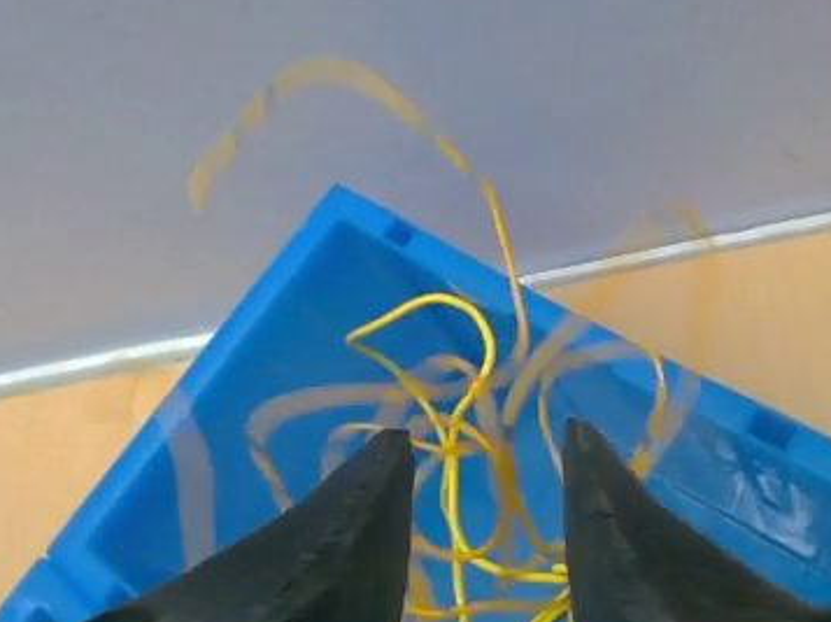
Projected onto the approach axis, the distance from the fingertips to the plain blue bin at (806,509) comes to 4.3 cm.
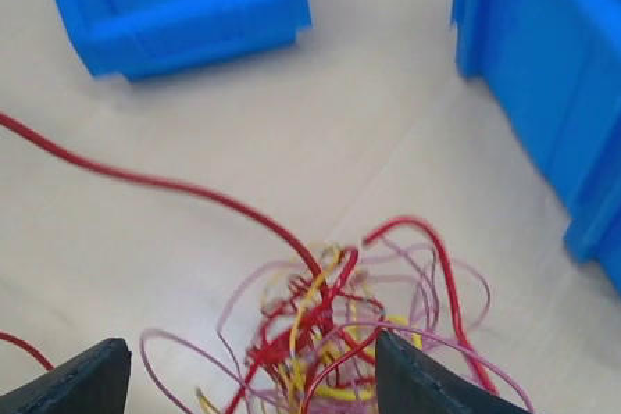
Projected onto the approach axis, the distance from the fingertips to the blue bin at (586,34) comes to 12.5 cm.
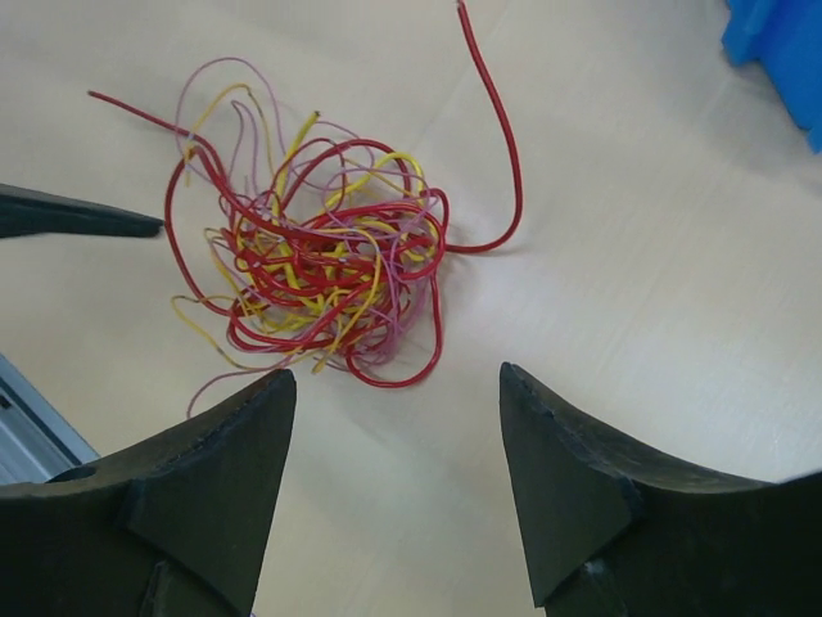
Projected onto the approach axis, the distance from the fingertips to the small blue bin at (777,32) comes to 13.7 cm.
